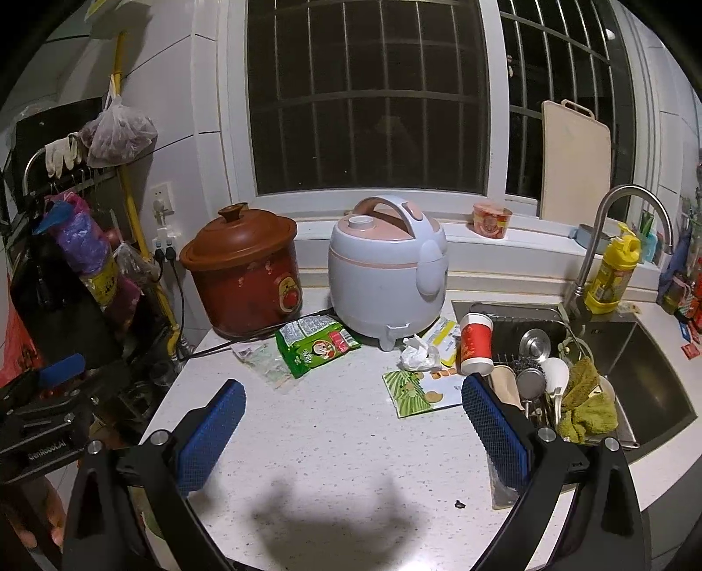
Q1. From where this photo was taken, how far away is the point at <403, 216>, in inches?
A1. approximately 14.6 inches

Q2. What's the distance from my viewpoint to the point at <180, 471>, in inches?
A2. approximately 2.2 inches

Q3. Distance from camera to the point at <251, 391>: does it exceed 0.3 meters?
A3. yes

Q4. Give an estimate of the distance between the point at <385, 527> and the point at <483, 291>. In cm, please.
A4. approximately 54.3 centimeters

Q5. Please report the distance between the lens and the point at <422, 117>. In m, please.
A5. approximately 0.541 meters

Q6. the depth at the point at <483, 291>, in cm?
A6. approximately 59.8 centimeters

